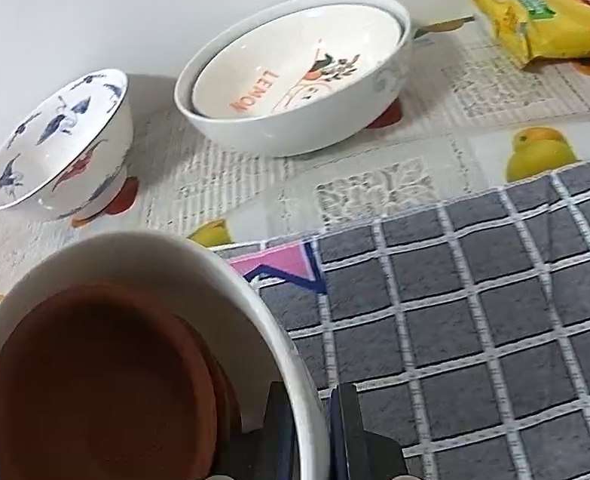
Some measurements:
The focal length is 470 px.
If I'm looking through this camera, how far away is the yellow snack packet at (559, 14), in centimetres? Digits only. 30.7
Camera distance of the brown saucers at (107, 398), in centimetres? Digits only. 12.0
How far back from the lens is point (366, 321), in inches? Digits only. 10.0
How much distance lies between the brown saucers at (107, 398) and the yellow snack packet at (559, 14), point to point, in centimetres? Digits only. 40.3
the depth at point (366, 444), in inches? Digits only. 3.5
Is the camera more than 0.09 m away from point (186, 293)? yep
